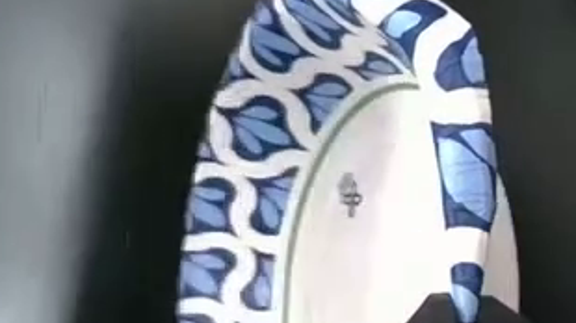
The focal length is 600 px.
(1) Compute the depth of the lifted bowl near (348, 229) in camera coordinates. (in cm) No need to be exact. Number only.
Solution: 18
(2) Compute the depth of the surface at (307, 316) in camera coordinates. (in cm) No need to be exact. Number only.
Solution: 18
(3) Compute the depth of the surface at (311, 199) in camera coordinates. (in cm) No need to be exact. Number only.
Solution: 19
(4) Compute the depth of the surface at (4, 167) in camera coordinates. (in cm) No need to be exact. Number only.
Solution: 35
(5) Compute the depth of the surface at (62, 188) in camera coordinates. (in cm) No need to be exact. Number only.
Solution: 33
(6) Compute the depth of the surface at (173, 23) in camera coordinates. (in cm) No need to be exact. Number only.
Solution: 31
